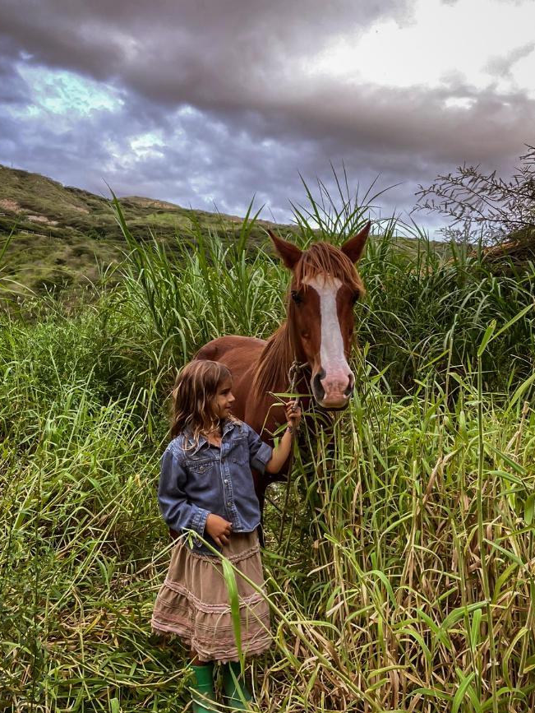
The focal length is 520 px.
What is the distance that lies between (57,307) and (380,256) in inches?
121

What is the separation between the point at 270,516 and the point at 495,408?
1.37 m

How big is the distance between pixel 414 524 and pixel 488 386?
1904mm

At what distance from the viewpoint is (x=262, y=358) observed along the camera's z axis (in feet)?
7.64

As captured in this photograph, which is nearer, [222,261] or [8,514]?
[8,514]

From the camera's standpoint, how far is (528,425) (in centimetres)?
240

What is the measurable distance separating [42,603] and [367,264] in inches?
115

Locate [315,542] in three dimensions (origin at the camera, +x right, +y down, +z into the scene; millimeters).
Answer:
(179, 685, 1903)

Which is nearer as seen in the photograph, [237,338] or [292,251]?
[292,251]

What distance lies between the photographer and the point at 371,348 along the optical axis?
3.65 meters

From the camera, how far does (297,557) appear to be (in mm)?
2254

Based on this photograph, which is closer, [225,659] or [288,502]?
[225,659]

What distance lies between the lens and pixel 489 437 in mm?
2053

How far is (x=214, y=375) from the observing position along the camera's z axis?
6.17 ft

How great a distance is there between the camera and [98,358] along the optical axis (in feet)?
12.7

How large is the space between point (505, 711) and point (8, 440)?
2870 millimetres

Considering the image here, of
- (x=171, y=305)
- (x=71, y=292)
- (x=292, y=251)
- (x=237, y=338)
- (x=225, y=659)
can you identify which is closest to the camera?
(x=225, y=659)

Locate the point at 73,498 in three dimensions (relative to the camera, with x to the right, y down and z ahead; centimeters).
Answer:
(-102, 74, 270)

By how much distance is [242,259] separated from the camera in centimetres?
370

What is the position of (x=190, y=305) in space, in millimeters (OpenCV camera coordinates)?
(-558, -368, 3723)

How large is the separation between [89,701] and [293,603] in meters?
0.79

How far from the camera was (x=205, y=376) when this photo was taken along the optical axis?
1.88 metres

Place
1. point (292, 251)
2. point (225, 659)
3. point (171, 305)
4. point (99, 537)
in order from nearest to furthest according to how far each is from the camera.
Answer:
point (225, 659) < point (292, 251) < point (99, 537) < point (171, 305)
